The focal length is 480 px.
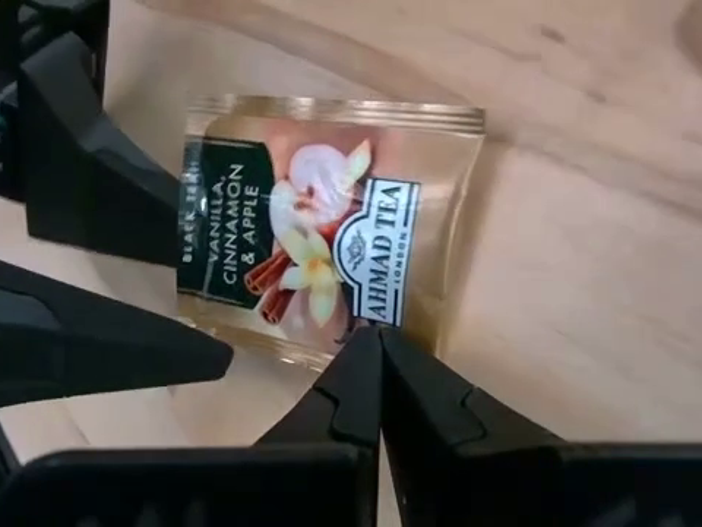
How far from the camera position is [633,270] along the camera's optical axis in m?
0.086

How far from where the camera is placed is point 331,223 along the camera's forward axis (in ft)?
0.365

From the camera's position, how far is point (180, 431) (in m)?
0.154

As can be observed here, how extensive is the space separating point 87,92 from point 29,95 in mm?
17

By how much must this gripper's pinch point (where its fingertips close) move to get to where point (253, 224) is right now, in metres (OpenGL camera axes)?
(-0.032, 0.029, -0.009)

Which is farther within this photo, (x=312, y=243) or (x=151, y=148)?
(x=151, y=148)

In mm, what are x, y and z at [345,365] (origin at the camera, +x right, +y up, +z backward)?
(-1, -18, -83)

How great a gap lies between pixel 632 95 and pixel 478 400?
2.48 inches

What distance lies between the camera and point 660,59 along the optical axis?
8.5cm

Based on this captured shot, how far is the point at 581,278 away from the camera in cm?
9.1

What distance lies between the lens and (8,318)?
0.100 meters

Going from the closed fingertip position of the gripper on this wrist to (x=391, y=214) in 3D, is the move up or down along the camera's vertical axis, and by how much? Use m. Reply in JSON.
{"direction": "up", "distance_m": 0.030}

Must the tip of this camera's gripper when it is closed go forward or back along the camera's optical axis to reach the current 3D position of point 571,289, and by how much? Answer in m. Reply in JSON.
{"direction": "back", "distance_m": 0.017}

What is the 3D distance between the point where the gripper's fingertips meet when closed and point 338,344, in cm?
1.2

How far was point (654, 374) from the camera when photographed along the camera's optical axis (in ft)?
0.275

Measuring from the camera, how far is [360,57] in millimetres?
121

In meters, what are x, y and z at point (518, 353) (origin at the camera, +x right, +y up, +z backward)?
(0.034, -0.018, -0.097)

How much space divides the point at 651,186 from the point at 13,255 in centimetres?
26.8

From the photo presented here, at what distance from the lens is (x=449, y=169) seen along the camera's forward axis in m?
0.102

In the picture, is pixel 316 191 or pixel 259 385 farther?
pixel 259 385

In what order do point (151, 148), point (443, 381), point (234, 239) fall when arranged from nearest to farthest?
point (443, 381) < point (234, 239) < point (151, 148)

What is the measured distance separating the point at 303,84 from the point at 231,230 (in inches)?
1.80

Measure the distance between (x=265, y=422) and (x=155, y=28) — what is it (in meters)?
0.145

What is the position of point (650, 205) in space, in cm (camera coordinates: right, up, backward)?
(5.4, 1.0, -8.5)

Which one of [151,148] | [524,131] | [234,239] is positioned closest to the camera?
[524,131]

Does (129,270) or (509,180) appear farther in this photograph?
(129,270)

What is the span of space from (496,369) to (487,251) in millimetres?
25
